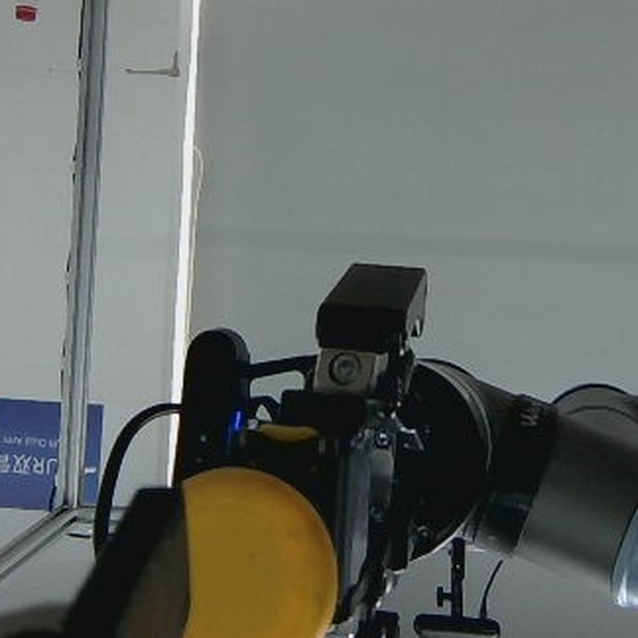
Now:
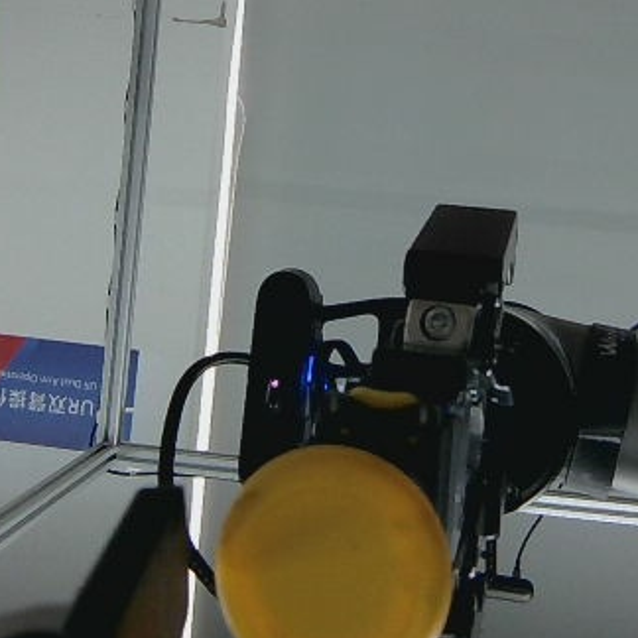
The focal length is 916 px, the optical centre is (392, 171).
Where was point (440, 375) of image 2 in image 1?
moved
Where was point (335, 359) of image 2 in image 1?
moved
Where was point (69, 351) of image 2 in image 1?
[33, 409]
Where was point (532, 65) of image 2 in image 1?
[484, 101]
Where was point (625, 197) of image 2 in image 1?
[581, 227]
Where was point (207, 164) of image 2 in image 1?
[165, 213]
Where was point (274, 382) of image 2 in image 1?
moved
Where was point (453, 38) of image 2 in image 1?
[405, 78]
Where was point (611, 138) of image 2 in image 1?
[564, 169]
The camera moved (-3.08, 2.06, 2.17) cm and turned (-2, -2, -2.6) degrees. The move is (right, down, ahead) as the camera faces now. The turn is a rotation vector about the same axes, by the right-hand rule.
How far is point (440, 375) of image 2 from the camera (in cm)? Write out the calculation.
In image 1: it moved, so can't triangulate
Depth: about 28.1 cm
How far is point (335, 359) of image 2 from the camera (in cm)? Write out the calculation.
In image 1: it moved, so can't triangulate
Depth: about 37.9 cm
